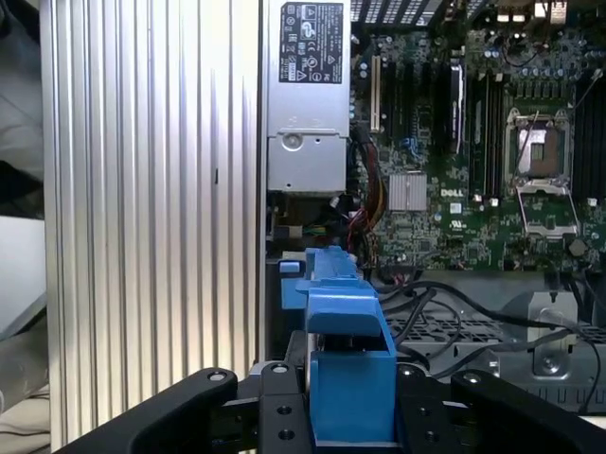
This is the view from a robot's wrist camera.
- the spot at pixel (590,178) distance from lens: 44.2 cm
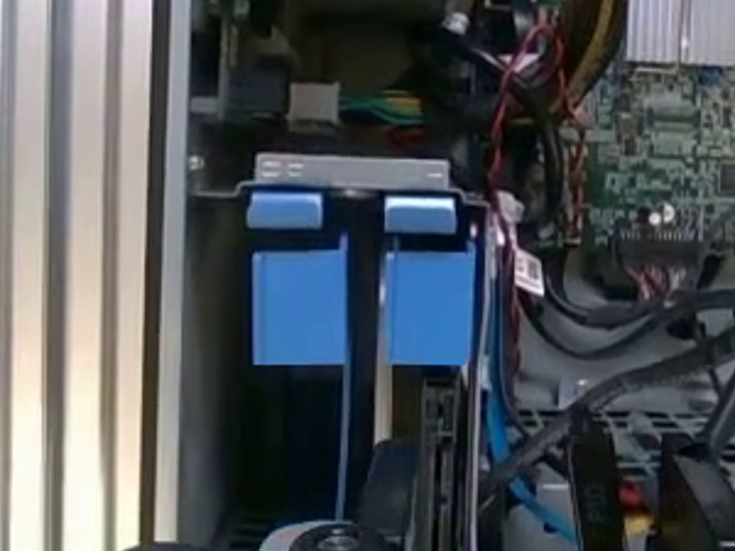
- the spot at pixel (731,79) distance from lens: 35.4 cm
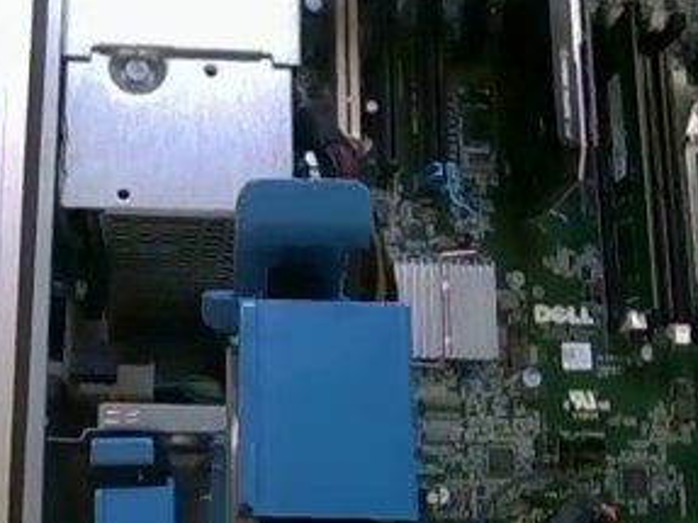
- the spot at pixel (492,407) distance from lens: 41.6 cm
